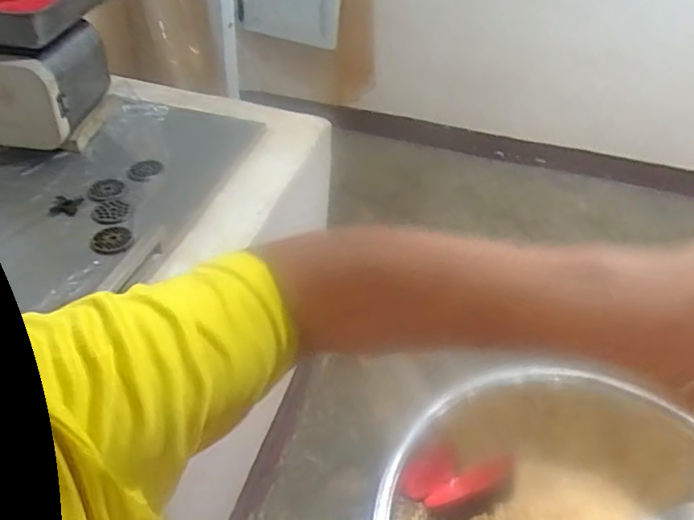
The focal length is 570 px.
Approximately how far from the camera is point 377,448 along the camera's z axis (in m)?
1.55

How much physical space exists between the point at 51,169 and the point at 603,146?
2256 millimetres

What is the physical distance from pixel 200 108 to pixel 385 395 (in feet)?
3.11

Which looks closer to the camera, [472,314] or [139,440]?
[139,440]

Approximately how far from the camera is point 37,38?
992 mm

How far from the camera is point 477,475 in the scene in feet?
3.06

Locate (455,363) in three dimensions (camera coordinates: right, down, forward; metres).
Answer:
(0.315, 0.301, 1.651)

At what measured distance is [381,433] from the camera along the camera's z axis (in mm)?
1584

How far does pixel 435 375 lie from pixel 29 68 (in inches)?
49.81

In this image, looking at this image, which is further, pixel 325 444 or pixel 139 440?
pixel 325 444

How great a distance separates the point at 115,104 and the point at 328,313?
1136 millimetres

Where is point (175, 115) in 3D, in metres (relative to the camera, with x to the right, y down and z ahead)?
(-0.394, -0.333, 1.311)

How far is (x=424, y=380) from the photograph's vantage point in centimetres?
168.3

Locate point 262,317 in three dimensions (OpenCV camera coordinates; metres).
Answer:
(-0.047, 0.032, 0.319)

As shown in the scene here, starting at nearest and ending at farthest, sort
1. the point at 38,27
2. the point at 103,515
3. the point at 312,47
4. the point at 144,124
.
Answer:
the point at 103,515
the point at 38,27
the point at 144,124
the point at 312,47

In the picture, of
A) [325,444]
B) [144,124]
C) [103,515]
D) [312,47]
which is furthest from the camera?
[312,47]

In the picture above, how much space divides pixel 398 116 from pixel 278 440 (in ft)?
5.72

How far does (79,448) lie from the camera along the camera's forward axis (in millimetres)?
228

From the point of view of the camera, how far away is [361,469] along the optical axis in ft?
4.93

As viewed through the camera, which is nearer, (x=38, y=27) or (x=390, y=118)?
(x=38, y=27)

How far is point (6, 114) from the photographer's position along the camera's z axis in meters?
1.06

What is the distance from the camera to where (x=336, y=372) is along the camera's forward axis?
1.76 meters

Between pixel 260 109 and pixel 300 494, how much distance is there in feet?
3.20
